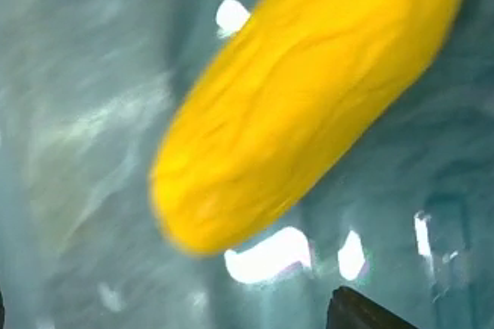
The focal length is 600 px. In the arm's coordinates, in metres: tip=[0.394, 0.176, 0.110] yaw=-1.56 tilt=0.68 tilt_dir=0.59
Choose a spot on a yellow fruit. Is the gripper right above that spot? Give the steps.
Yellow fruit: pixel (349, 26)
Going straight down, the gripper lands at: (218, 249)
Error right in the image ≈ 0.035 m
Error up in the image ≈ 0.066 m
Image right, in the arm's axes = (cos(yaw), sin(yaw)) = (cos(-1.56), sin(-1.56)) = (0.011, -1.000)
Image up, in the arm's axes = (-sin(yaw), cos(yaw)) = (1.000, 0.011)
Move = error right · image right + error up · image up = 0.035 · (0.011, -1.000) + 0.066 · (1.000, 0.011) = (0.066, -0.034) m
Goal = tip + move = (0.394, 0.176) + (0.066, -0.034) = (0.460, 0.142) m
Length of the move = √(0.066² + (-0.034)²) = 0.074 m
Lined up (within 0.02 m)? 0.074 ≥ 0.02, so no
